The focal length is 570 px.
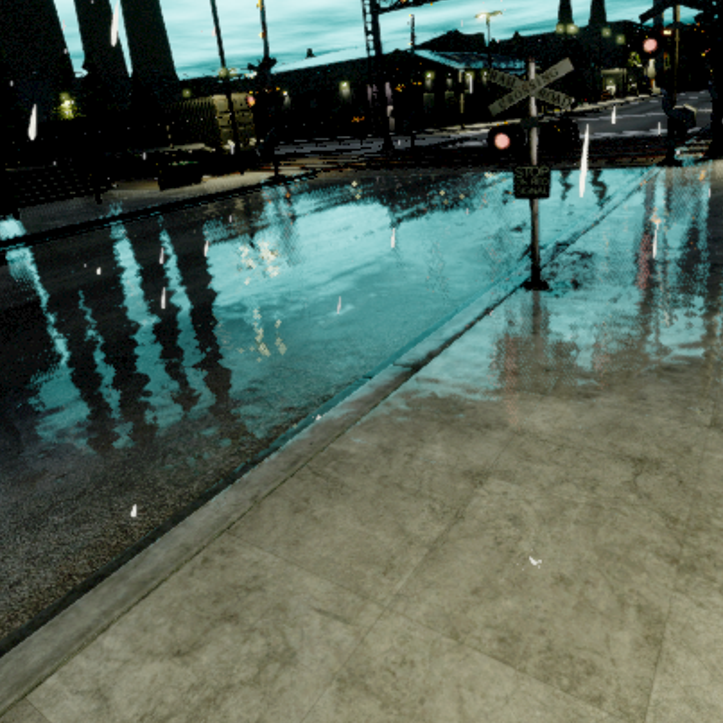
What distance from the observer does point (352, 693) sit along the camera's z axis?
2829 mm

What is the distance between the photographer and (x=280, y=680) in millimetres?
2937

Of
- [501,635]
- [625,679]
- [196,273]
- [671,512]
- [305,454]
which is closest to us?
[625,679]

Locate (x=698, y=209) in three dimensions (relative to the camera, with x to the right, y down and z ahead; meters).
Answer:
(6.60, -3.01, 10.70)

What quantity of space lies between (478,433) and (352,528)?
52.8 inches

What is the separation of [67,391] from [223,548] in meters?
4.14

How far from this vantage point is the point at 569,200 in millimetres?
14375

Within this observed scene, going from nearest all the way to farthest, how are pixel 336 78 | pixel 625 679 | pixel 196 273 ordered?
pixel 625 679 → pixel 196 273 → pixel 336 78

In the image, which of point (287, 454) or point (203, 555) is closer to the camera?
point (203, 555)

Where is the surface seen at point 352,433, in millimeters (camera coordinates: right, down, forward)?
(-66, 551, 4826)

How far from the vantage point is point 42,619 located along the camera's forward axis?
12.3 ft

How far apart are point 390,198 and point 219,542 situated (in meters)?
15.6

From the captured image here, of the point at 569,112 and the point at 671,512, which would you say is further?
the point at 569,112

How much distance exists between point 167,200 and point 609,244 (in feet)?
58.7

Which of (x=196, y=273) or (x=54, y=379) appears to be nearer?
(x=54, y=379)

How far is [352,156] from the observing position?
32.6 meters

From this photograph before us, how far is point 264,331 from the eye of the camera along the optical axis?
8.04m

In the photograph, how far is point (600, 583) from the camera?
3173mm

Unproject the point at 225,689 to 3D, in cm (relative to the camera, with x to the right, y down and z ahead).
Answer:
(-63, 150, 294)

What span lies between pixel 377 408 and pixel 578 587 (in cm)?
235

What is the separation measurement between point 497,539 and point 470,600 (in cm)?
48

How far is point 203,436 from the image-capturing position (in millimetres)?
5613

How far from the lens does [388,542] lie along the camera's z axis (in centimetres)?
365
